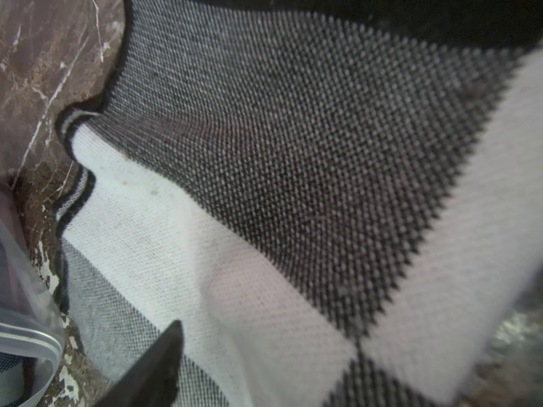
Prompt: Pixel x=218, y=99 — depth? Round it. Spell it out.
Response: Ten centimetres.

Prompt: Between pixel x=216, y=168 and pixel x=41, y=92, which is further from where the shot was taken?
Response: Pixel x=41, y=92.

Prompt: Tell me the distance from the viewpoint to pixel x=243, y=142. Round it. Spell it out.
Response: Nine centimetres.

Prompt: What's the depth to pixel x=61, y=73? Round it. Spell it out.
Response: Twenty-one centimetres.

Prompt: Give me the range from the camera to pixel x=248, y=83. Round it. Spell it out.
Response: Nine centimetres.

